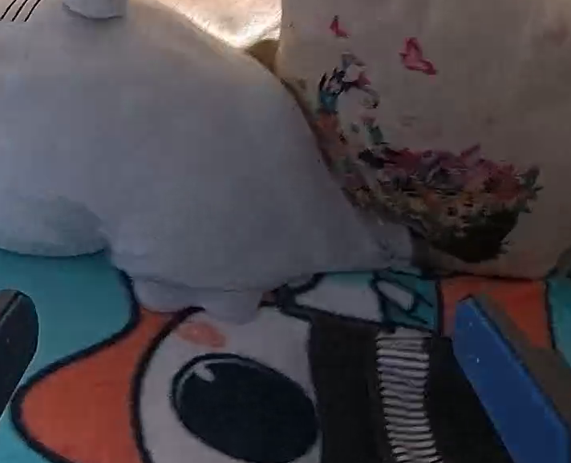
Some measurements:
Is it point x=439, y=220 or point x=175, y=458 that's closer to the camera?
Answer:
Point x=175, y=458, it seems.
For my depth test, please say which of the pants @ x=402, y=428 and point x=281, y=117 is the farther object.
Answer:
That would be point x=281, y=117.
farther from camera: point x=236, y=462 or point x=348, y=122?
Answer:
Point x=348, y=122, I'd say.
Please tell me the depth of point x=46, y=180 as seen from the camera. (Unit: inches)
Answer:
Around 12.6 in.
